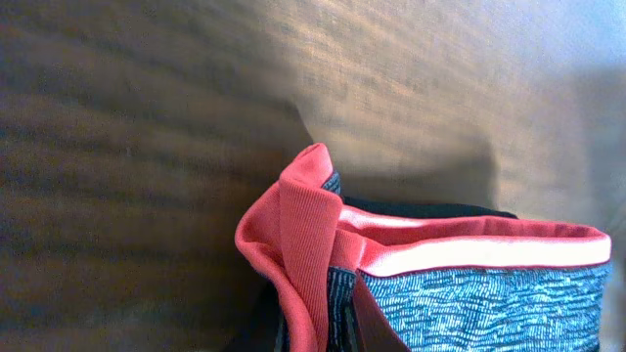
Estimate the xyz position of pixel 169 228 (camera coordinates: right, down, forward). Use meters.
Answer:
(-0.038, 0.013, 0.082)

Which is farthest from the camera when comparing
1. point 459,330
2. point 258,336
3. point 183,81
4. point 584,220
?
point 584,220

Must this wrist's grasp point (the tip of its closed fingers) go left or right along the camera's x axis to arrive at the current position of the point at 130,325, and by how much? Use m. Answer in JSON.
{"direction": "left", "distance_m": 0.045}

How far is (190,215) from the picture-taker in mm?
85

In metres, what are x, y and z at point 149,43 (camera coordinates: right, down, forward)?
(-0.040, -0.032, 0.076)

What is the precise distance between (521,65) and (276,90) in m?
0.17

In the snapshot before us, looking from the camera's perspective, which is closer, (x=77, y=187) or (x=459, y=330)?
(x=77, y=187)

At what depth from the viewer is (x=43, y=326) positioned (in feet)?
0.22

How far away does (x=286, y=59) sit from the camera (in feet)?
0.32

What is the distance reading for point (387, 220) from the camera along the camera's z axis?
12.1 centimetres

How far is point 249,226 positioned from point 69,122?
0.159 ft

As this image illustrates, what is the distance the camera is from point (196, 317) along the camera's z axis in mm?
87

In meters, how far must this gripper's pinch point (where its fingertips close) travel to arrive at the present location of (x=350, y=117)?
0.06

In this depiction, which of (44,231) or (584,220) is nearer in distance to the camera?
(44,231)

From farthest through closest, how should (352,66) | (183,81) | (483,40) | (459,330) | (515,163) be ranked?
(515,163) > (483,40) > (459,330) > (352,66) > (183,81)

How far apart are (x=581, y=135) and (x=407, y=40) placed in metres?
0.24

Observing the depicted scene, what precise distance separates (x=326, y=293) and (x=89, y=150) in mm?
63

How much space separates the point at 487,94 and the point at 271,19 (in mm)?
132

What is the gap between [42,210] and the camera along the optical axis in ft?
0.22

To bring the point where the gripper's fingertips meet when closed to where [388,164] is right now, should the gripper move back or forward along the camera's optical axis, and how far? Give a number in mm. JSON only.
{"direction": "forward", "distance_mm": 34}

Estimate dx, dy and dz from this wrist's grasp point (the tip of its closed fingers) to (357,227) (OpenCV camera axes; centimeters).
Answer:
(1.6, -1.6, 1.9)

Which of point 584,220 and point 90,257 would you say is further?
point 584,220

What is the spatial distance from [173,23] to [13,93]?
3.7 cm

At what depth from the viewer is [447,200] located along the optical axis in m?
0.16

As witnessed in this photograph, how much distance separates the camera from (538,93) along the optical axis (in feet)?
0.70

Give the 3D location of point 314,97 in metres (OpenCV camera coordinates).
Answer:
(0.000, -0.026, 0.105)

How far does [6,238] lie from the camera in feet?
0.21
